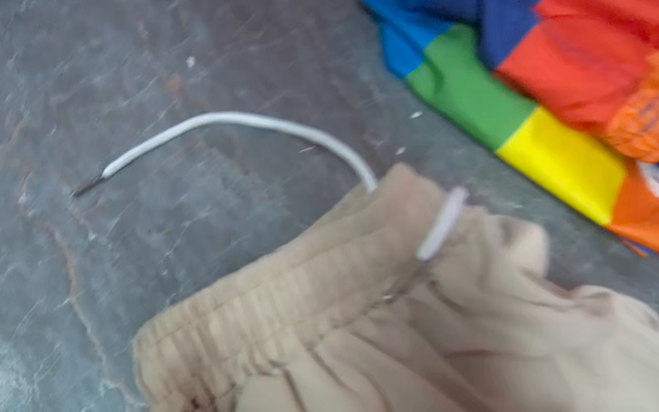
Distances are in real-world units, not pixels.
> Estimate the distance that separates the spot at (654,161) and the spot at (149,14).
303 mm
> Estimate the distance that separates the spot at (643,180) and the spot at (604,160).
29 mm
> Estimate the distance that separates the spot at (244,142) and the spot at (36,364).
149 mm
> Of the two, the spot at (643,180) and the spot at (36,364), which one is farther back?
the spot at (643,180)
> What's the range from the camera to the spot at (647,232)?
262 mm
> Which has the larger distance to the camera, the spot at (604,160) or the spot at (244,142)?
the spot at (604,160)
